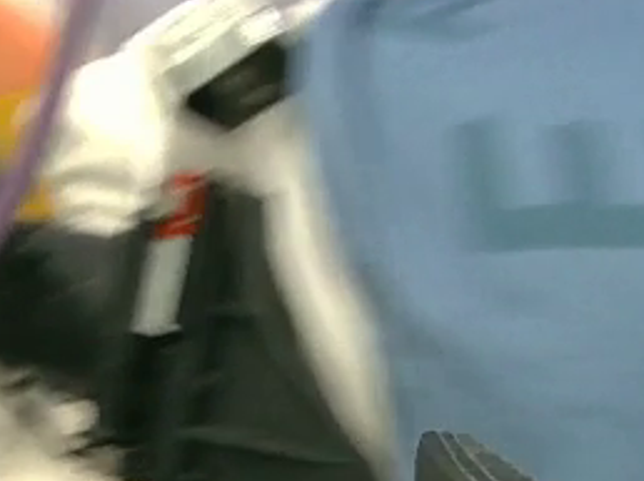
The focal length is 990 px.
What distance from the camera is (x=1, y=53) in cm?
43.9

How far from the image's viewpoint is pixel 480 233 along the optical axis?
0.244 metres

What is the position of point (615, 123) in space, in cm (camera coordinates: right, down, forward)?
(7.2, -2.9, 25.3)

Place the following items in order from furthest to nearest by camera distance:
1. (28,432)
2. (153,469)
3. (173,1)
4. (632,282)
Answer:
(173,1)
(28,432)
(153,469)
(632,282)

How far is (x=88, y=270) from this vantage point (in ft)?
0.997

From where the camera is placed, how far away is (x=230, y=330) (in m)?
0.294

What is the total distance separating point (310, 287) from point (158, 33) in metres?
0.091

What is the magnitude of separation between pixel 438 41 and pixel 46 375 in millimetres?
161

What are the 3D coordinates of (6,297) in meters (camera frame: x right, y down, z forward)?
(-0.101, 0.018, 0.307)

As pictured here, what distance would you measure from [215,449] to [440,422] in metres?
0.084

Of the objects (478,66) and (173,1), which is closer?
(478,66)

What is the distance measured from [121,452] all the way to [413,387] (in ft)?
0.331

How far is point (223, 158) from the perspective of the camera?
307 millimetres

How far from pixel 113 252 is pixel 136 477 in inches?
2.74

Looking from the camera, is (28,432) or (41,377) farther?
(28,432)

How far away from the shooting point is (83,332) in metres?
0.300

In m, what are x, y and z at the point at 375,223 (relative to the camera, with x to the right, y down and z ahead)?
(0.013, -0.004, 0.258)

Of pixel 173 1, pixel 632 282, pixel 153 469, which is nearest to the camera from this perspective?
pixel 632 282

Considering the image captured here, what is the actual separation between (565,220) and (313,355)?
3.41 inches

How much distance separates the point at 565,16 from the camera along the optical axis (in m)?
0.294

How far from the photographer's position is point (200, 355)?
291mm

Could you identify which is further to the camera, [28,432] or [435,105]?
[28,432]

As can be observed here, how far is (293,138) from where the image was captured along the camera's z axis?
0.303 meters
